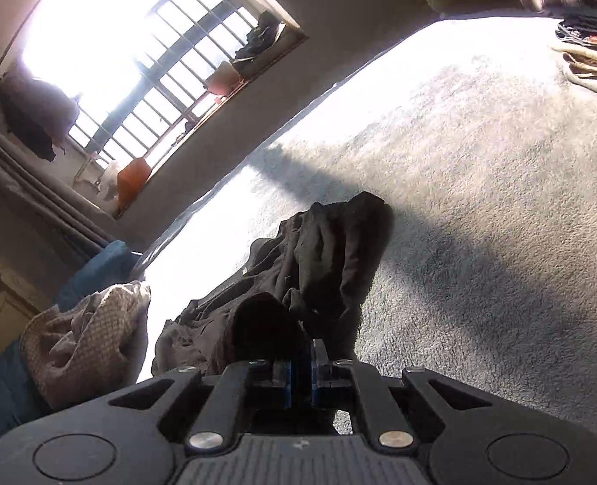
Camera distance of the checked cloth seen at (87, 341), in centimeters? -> 53.2 centimeters.
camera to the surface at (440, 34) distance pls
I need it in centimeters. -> 60.7 centimeters.
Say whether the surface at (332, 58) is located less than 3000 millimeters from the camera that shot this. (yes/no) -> Yes.
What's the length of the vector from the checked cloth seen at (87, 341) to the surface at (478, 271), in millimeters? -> 665 millimeters.
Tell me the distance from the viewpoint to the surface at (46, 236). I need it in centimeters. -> 135.9 centimeters.
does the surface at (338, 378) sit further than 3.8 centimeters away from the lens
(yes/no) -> Yes.
